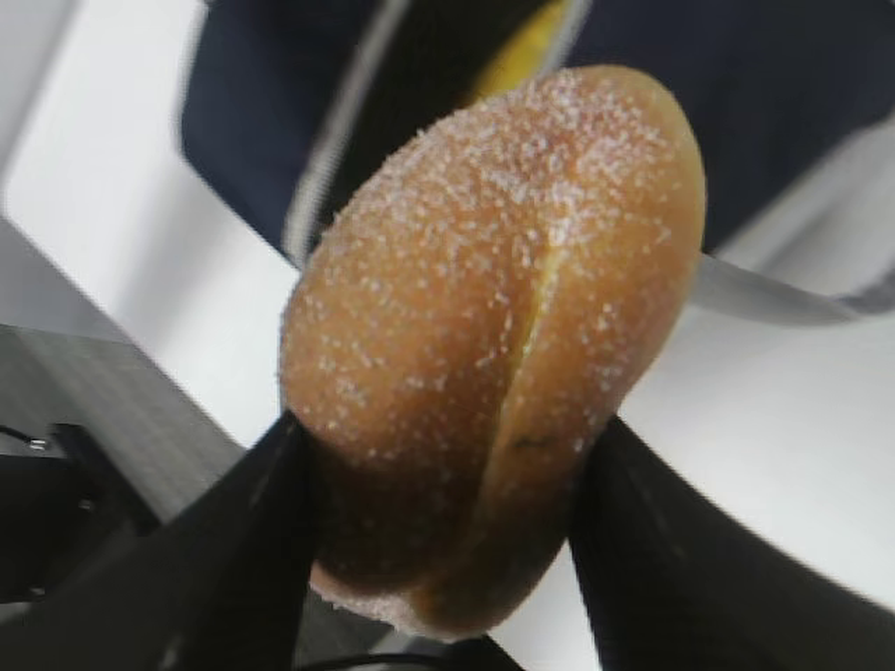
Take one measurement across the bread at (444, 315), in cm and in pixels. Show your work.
True size ≈ 5.3 cm
Edges: (316, 249), (618, 405)
Apparent size = sqrt((618 - 316)^2 + (405 - 249)^2) = 340 px
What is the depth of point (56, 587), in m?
0.511
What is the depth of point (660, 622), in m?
0.076
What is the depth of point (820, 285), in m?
0.324
